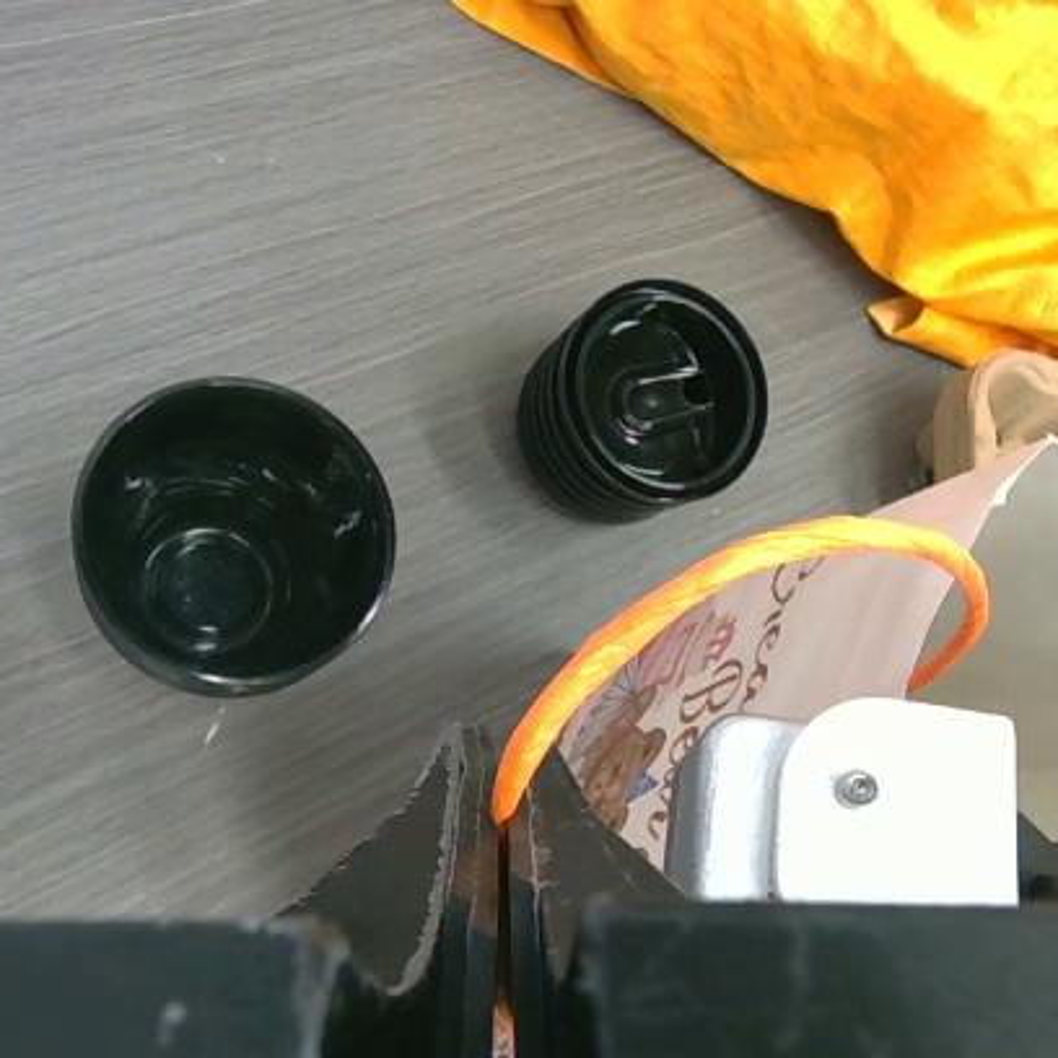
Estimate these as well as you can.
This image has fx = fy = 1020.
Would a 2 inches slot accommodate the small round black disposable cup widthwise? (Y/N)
N

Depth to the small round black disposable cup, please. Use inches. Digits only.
14.3

